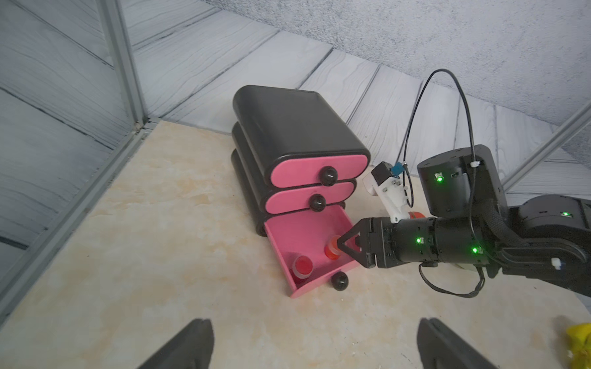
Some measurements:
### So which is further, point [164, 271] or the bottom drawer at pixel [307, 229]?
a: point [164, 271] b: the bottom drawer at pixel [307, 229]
b: the bottom drawer at pixel [307, 229]

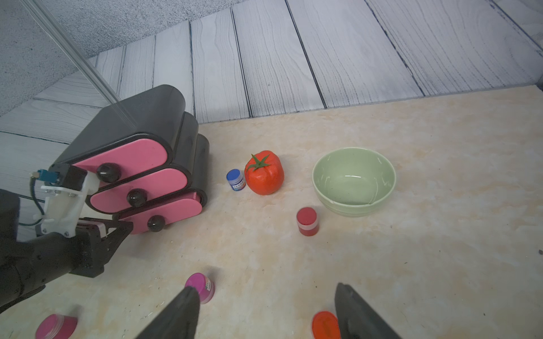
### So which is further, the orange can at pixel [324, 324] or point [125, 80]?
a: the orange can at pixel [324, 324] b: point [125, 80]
b: point [125, 80]

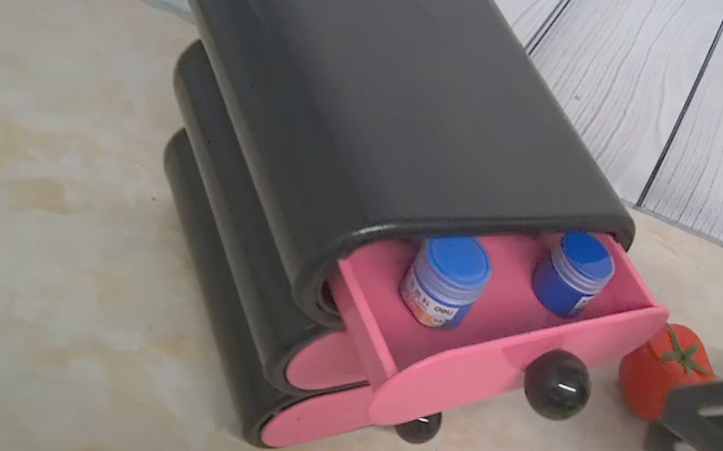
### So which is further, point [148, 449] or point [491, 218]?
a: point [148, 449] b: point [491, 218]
a: point [148, 449]

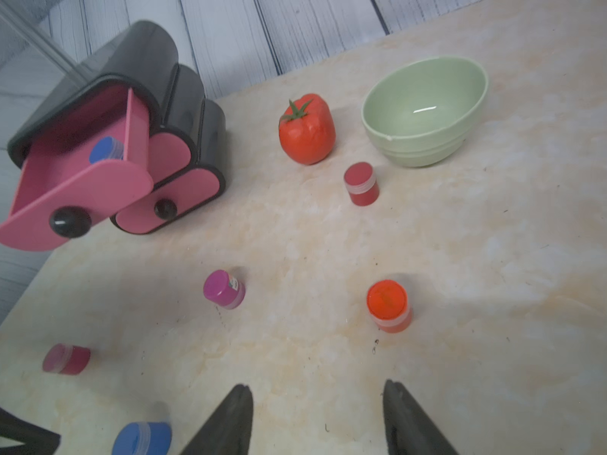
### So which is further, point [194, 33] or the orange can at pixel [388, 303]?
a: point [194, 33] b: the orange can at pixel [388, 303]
a: point [194, 33]

